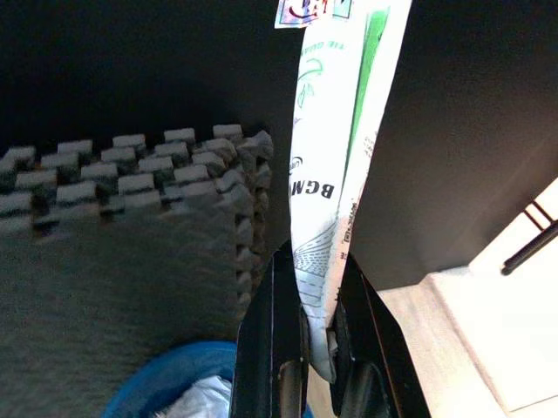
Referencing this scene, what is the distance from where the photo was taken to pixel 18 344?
1.347 feet

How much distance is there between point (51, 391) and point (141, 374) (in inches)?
5.18

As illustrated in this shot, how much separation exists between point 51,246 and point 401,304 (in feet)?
2.76

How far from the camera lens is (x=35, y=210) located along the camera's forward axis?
1.058 ft

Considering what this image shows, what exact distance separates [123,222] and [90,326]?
188mm

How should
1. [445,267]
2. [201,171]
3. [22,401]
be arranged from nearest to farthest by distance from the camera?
[201,171], [22,401], [445,267]

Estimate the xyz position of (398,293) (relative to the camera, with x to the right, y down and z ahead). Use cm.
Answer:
(32.6, 24.2, 95.4)

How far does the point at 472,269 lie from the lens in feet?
3.36

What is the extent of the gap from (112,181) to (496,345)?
97.3cm

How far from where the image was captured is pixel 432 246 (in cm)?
84.3

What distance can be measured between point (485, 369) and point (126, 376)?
0.80 metres

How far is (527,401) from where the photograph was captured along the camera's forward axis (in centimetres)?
81.0

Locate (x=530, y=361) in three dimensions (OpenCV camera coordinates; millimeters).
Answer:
(624, 391, 869)

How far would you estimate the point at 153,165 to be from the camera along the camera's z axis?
0.36m

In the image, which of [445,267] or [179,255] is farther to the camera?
[445,267]

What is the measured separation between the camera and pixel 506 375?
2.760ft

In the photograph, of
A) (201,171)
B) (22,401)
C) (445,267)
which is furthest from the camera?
(445,267)

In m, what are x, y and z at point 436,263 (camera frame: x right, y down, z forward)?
(0.415, 0.156, 0.925)

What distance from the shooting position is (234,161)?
419 mm

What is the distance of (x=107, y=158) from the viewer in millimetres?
361

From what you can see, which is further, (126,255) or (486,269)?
(486,269)

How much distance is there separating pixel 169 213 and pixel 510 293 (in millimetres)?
1023

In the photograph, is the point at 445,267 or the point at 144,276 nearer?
the point at 144,276
